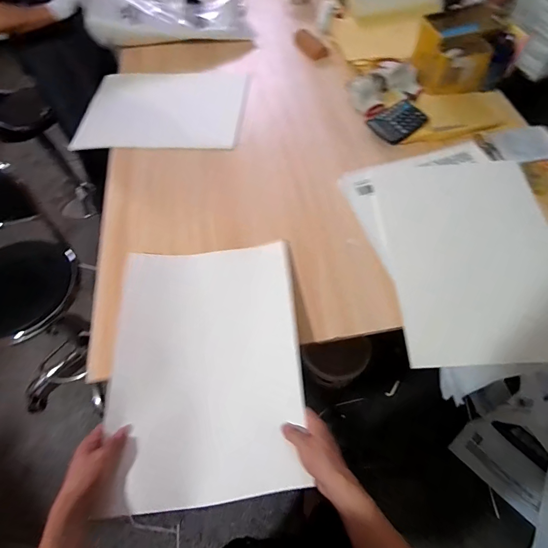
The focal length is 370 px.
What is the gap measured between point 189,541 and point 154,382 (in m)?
0.933

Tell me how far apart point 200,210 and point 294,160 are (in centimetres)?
30.1

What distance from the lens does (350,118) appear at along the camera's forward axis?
1.074 metres

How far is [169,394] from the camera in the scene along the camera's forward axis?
68.8cm

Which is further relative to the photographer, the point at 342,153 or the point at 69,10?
the point at 69,10

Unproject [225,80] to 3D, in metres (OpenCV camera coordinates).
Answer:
(-0.164, -0.655, 1.237)

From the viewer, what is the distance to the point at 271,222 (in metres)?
0.914

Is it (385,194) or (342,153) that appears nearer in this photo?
(385,194)

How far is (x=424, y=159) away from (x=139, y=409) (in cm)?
89.7

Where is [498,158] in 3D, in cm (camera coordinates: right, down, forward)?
(57.7, -29.8, 93.9)

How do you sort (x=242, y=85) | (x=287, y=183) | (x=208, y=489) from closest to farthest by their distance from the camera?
(x=208, y=489)
(x=287, y=183)
(x=242, y=85)

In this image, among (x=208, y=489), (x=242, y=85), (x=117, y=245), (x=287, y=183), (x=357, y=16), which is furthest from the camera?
(x=357, y=16)

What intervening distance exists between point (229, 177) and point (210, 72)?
1.661ft

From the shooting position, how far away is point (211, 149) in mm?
1080

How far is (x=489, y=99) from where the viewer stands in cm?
108.4

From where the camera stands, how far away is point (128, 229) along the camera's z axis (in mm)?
906

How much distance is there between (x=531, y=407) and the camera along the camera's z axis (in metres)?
1.324

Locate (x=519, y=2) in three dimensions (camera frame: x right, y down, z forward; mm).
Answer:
(1269, -1403, 1887)

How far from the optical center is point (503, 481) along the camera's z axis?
131.8 centimetres

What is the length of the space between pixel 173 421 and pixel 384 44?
4.496 feet

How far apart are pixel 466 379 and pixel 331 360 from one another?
2.002ft

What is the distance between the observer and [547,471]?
1.275 meters

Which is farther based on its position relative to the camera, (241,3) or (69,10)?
(241,3)
